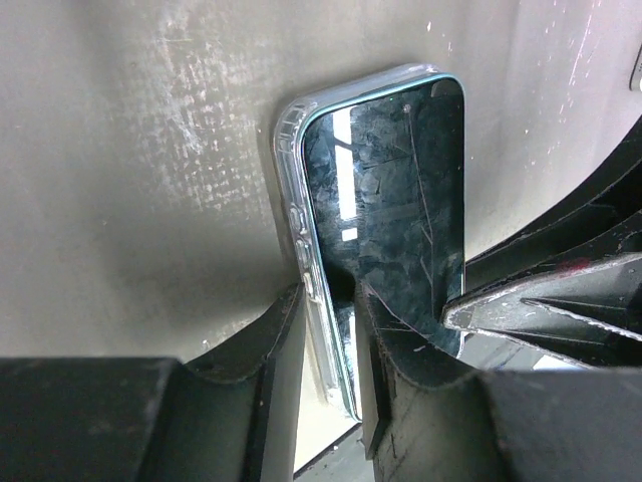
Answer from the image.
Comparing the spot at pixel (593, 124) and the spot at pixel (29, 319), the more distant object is the spot at pixel (593, 124).
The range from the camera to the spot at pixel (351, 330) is 156 mm.
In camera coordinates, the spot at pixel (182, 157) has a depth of 106 mm.
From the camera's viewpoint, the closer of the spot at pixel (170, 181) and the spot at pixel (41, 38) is the spot at pixel (41, 38).
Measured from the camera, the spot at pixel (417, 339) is 89 mm away.
